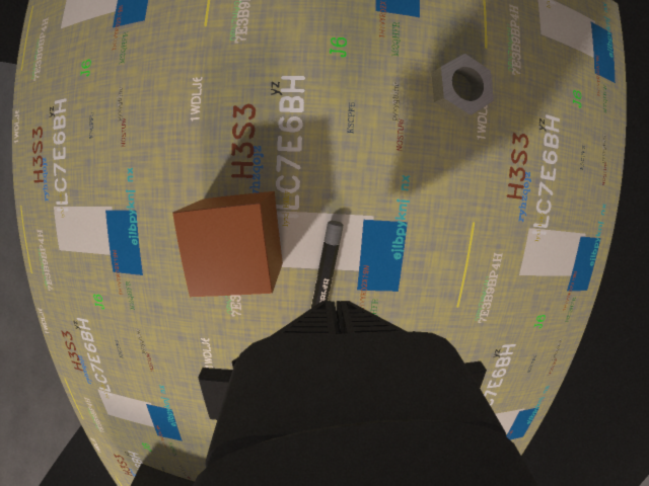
| the pencil near column 328, row 261 vs the block near column 229, row 244 closest | The block |
| point column 100, row 138 z-depth | 175 millimeters |
| est. distance the nut near column 475, row 79 to the pencil near column 328, row 261 | 142 millimeters |
| the nut near column 475, row 79 z-depth | 160 millimeters |
| deeper object, point column 511, row 262 vs point column 363, row 75 | Point column 511, row 262 |
| measured depth of point column 297, row 17 | 158 millimeters |
| point column 313, row 61 distance from viewpoint | 166 millimeters |
| depth of point column 73, row 21 | 148 millimeters |
